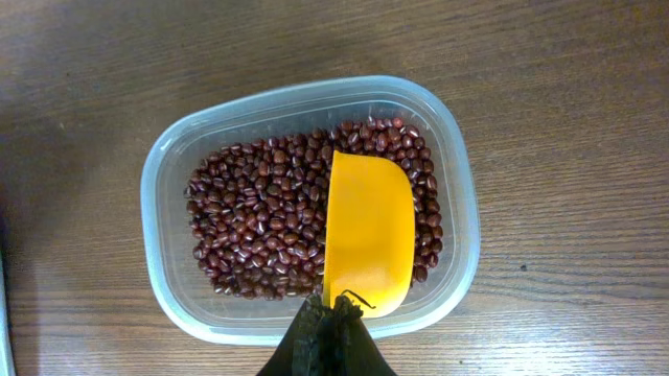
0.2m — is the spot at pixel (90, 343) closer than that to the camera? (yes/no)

no

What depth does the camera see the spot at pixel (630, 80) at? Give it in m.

0.196m

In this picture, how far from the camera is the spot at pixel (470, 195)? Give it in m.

0.144m

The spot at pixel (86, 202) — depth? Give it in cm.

26.9cm

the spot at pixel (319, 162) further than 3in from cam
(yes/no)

yes

